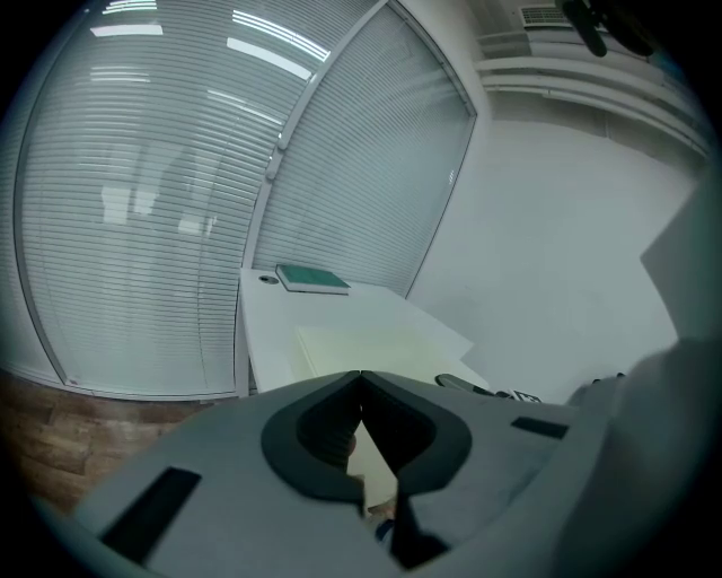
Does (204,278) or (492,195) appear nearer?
(204,278)

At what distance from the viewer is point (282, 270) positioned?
1.881 ft

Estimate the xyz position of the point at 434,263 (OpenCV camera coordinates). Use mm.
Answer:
(529, -180, 1180)

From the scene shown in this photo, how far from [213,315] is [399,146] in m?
1.15

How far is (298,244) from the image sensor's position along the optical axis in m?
0.66

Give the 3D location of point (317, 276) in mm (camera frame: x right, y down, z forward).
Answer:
(-176, -48, 654)

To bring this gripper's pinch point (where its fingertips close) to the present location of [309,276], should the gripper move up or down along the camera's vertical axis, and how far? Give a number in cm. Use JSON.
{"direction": "up", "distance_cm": 10.0}

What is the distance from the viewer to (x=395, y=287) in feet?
3.84

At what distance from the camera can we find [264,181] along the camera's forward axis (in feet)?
1.52

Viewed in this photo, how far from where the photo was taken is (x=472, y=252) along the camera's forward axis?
1.01 meters

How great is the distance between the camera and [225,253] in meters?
0.50

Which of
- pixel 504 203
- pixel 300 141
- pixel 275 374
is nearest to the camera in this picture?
pixel 275 374

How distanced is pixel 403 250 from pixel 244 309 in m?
0.93

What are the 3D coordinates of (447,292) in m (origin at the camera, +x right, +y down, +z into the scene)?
(0.591, 0.033, 1.113)

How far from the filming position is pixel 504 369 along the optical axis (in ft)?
2.68

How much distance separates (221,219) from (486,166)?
5.165 feet

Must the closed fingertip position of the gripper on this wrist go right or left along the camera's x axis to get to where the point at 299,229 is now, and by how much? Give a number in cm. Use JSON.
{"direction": "left", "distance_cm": 25.7}

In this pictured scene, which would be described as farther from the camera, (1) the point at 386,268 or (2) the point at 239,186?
(1) the point at 386,268

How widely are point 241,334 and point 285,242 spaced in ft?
1.41

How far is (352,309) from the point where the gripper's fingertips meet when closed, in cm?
45.7

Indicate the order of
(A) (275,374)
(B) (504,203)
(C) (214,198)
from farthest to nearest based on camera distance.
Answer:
1. (B) (504,203)
2. (C) (214,198)
3. (A) (275,374)

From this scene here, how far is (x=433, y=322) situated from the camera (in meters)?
0.76

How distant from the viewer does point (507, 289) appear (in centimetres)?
85.6

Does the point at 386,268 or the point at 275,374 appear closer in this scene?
the point at 275,374

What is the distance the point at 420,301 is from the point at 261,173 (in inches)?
47.57

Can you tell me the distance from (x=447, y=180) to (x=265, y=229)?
1.19 m

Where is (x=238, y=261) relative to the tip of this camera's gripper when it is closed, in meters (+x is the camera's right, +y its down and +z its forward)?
(-0.461, -0.152, 0.431)
